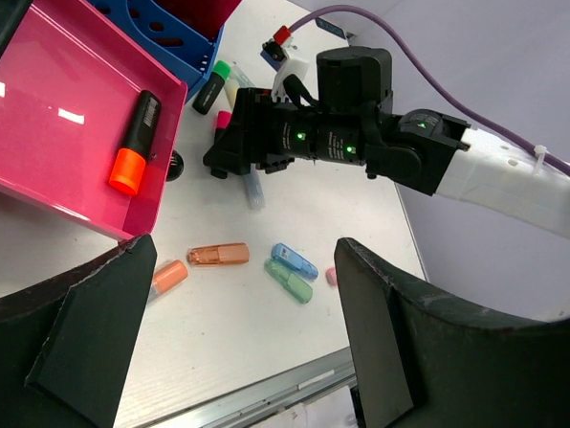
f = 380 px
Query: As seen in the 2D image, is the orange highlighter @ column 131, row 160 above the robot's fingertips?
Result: Yes.
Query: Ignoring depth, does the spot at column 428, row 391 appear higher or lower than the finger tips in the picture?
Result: Lower.
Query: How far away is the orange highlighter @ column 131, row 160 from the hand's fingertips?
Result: 20.1 cm.
